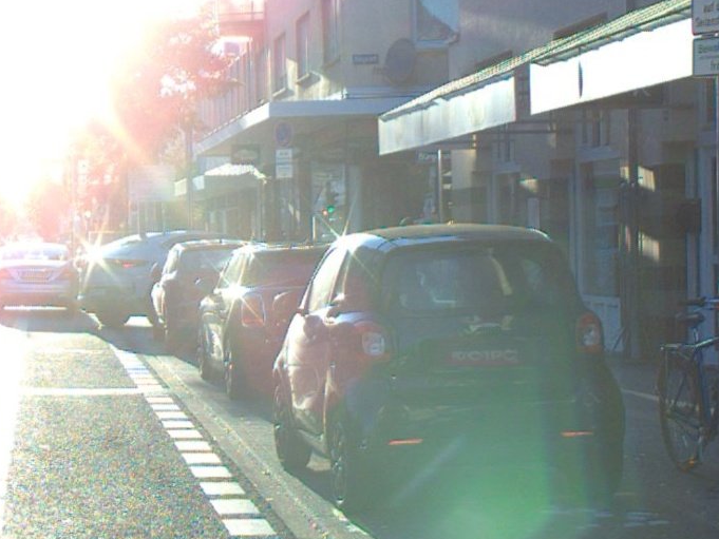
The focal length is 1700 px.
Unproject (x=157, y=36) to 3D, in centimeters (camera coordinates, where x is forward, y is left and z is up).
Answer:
(3546, 424, 466)

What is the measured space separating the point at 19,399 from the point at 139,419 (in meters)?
2.15

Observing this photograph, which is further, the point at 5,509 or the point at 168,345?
the point at 168,345

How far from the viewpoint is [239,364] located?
16.0 m

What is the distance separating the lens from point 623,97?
17386mm

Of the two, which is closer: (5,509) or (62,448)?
(5,509)

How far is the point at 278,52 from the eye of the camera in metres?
46.3

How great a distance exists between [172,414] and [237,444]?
210cm

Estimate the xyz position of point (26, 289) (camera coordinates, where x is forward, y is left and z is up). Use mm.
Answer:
(33636, 6623, -395)

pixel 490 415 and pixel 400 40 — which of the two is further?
pixel 400 40

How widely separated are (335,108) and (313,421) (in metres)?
23.5

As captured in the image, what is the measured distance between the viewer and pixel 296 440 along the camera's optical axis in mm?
11338

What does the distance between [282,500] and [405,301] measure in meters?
1.53

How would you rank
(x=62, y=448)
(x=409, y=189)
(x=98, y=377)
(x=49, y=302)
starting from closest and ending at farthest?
(x=62, y=448), (x=98, y=377), (x=49, y=302), (x=409, y=189)

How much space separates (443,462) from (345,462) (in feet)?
2.08

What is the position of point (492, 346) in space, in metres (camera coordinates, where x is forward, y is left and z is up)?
(9.73, -0.74, -0.41)

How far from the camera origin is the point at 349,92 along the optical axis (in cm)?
3580

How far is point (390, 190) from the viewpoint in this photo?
40.3 meters

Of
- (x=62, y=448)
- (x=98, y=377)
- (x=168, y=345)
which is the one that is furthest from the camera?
(x=168, y=345)

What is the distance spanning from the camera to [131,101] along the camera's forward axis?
3610cm

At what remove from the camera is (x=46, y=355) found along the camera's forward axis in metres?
22.3

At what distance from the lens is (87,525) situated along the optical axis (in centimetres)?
945

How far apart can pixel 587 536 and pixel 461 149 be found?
54.6 ft
